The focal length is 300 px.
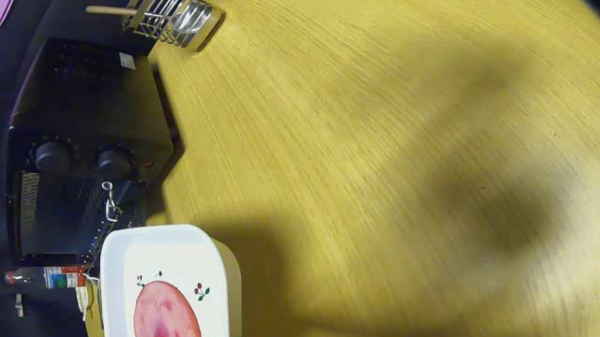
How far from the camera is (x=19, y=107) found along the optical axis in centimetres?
18.7

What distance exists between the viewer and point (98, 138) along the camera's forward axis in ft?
0.781

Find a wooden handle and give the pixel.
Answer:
[111, 9]

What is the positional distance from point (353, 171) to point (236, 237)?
118 mm

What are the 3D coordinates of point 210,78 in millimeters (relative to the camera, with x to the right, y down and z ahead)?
(-87, -111, 294)

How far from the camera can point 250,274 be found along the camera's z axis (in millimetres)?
229

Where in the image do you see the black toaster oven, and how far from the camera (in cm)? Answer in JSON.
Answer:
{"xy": [75, 114], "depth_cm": 23.3}

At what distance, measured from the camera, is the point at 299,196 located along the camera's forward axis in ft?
0.720

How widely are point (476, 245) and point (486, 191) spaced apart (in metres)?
0.034

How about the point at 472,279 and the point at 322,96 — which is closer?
the point at 472,279

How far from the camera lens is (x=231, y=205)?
256 millimetres

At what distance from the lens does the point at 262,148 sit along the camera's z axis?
0.247m

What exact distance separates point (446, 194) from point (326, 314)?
0.120 m

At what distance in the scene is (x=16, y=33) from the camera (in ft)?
1.089

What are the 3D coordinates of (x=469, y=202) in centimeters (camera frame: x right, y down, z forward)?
(9.7, 1.7, 15.0)

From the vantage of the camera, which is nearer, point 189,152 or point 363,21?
point 363,21

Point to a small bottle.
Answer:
(47, 276)

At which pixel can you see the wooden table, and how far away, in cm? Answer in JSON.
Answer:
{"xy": [422, 152], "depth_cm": 17.2}

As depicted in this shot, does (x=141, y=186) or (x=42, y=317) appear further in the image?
(x=42, y=317)

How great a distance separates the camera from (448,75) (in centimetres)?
16.7

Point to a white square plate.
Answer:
[159, 264]

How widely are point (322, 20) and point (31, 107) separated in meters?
0.282
